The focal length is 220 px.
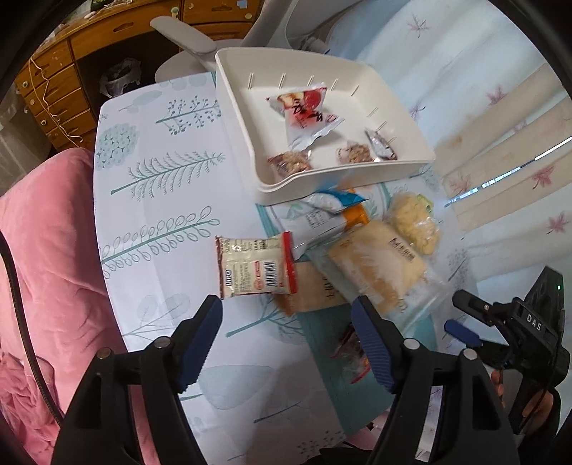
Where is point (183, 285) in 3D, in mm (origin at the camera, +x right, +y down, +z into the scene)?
(-113, 48, 224)

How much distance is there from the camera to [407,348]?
0.069 m

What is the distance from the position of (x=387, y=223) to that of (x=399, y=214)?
23 millimetres

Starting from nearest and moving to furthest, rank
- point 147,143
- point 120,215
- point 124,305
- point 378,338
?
1. point 378,338
2. point 124,305
3. point 120,215
4. point 147,143

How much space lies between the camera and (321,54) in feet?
0.917

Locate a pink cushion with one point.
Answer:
[46,250]

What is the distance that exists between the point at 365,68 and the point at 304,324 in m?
0.484

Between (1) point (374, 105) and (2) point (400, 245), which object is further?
(1) point (374, 105)

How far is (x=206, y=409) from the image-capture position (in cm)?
19.1

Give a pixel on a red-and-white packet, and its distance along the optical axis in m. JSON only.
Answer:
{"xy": [307, 110], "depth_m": 0.261}

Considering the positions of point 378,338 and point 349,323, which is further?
point 349,323

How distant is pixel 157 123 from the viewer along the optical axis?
25.8 centimetres

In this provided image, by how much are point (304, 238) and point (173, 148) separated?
21.6cm

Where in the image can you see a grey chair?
(200, 43)

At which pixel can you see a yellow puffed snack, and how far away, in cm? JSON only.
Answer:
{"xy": [414, 221], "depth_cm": 27.2}

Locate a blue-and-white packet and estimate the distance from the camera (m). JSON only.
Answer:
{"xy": [329, 201], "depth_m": 0.242}

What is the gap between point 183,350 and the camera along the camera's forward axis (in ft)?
0.229

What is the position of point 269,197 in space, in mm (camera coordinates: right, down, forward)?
(-17, -50, 240)

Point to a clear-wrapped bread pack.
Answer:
[378,264]

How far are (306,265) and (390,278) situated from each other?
0.101 m

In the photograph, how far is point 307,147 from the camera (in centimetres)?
31.1

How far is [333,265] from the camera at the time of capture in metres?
0.250

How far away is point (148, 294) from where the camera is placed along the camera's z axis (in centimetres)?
20.8
